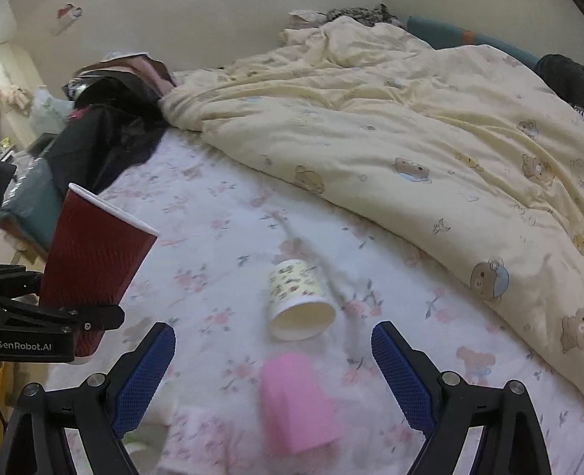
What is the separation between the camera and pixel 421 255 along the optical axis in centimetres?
30.7

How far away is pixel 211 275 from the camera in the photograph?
36.1cm

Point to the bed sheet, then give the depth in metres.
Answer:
(215, 207), 0.453 metres

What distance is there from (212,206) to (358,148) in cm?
26.7

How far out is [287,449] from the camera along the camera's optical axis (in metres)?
0.162

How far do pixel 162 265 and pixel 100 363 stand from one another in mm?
190

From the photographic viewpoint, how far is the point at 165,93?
0.889 meters

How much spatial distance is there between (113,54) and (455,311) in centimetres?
170.6

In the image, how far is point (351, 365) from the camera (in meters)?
0.252

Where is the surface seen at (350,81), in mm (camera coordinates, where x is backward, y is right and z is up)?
(-579, 156, 399)

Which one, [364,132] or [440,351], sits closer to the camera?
[440,351]

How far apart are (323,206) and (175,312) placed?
0.265 metres

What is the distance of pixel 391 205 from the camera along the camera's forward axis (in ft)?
1.004

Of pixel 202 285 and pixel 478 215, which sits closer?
pixel 478 215

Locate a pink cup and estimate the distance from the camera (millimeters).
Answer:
(298, 404), 192 millimeters

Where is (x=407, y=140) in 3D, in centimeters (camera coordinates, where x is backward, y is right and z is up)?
(-36.9, 18.3, 15.4)

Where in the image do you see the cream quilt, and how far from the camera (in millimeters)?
(432, 138), 365 millimeters

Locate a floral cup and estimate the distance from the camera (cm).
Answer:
(197,443), 17.3 cm

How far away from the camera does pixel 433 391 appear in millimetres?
64

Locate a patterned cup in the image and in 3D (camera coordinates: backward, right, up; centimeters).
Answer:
(298, 299), at (-24.7, 0.7, -5.9)

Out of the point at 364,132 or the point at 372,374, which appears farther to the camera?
the point at 364,132

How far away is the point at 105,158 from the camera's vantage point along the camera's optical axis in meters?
0.672
